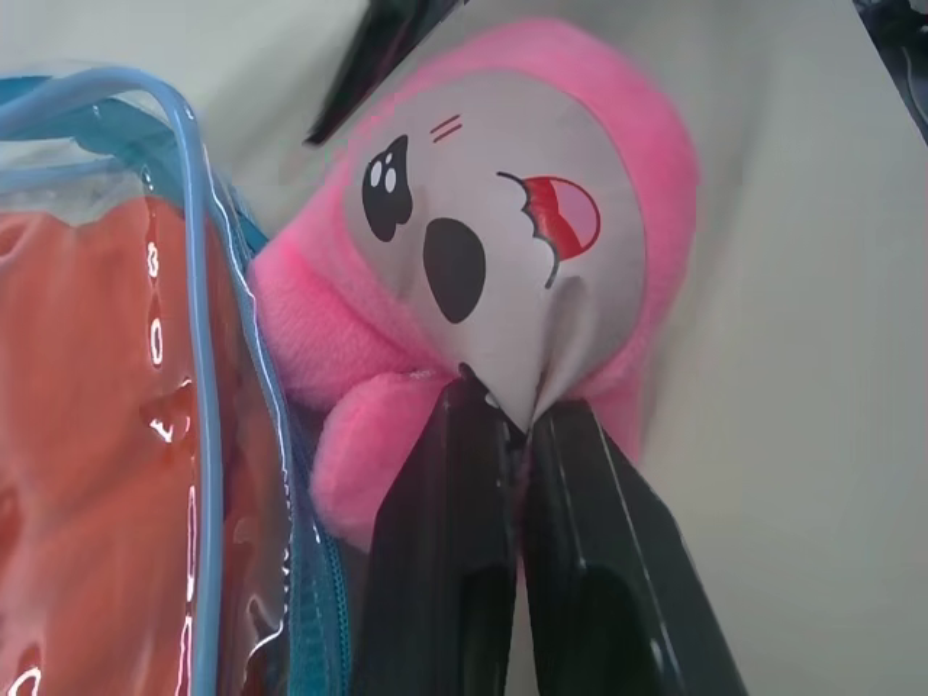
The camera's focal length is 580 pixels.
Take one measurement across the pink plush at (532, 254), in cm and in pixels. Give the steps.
Physical span ≈ 8.0 cm
Endpoints: (268, 340), (695, 202)
Span in the image = √((695 − 268)² + (340 − 202)²) = 449 px
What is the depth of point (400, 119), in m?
0.10
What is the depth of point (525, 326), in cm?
7.6
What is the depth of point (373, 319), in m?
0.10
